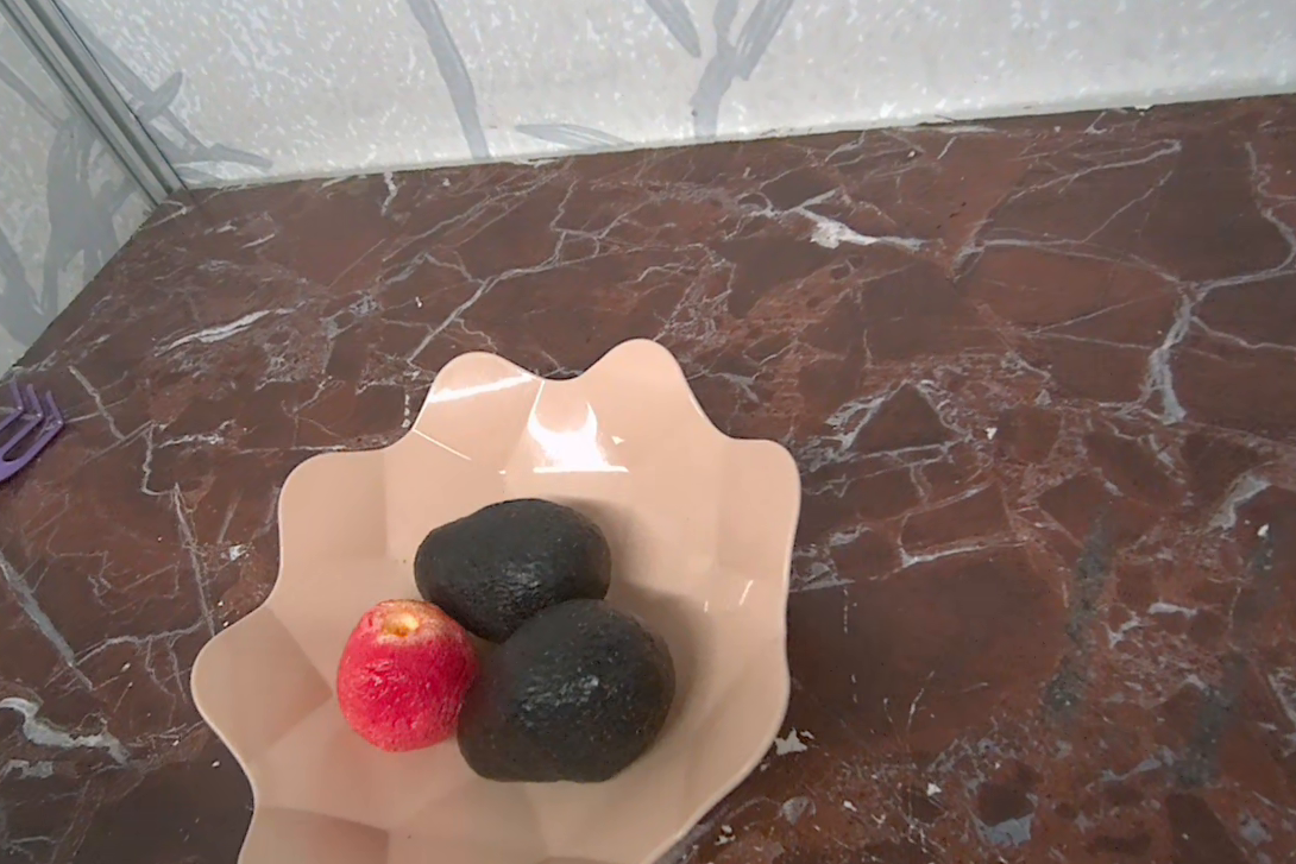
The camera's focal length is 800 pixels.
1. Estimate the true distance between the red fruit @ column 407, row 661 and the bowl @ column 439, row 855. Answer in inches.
Around 2.6 in, point to point.
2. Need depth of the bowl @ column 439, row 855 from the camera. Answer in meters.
The depth is 0.295 m.
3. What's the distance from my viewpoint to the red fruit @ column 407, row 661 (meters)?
About 0.314 m.
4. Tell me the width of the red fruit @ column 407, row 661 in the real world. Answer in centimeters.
The red fruit @ column 407, row 661: about 5.1 cm.
